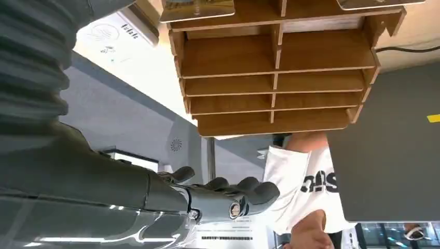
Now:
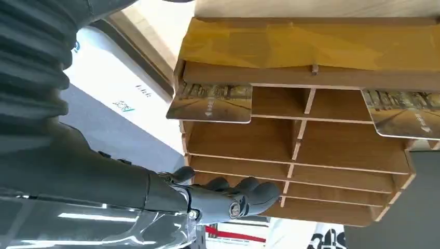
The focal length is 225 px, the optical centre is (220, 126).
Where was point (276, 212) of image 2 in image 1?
[267, 129]
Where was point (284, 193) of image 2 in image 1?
[272, 107]
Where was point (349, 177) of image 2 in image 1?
[326, 81]
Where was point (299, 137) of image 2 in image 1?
[279, 43]
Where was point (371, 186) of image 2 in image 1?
[346, 86]
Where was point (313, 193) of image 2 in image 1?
[297, 103]
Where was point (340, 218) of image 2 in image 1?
[323, 124]
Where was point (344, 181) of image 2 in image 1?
[323, 85]
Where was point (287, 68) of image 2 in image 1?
out of view
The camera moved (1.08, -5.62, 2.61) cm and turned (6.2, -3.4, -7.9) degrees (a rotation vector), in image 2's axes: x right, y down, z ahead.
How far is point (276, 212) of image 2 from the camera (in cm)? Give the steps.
Match in image 1: (267, 129)
Lens distortion: small
Corrected for the turn = (267, 129) rotated by (-6.2, 3.4, 7.9) degrees = (279, 161)
Parallax in y = 161 - 212 = -51 px
Pixels from centre = 161 - 126 = 35 px
Depth = (focal length · move down - pixels from centre · move ahead) / parallax = (225 · (-5.62) - 35 · 2.61) / (-51) = (-1264.5 - 91.35) / (-51) = -1355.85 / (-51) = 26.6 cm
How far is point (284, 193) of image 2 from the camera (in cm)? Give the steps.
Match in image 1: (272, 107)
Lens distortion: small
Corrected for the turn = (272, 107) rotated by (-6.2, 3.4, 7.9) degrees = (287, 140)
Parallax in y = 140 - 193 = -53 px
Pixels from centre = 140 - 126 = 14 px
Depth = (focal length · move down - pixels from centre · move ahead) / parallax = (225 · (-5.62) - 14 · 2.61) / (-53) = (-1264.5 - 36.54) / (-53) = -1301.04 / (-53) = 24.5 cm
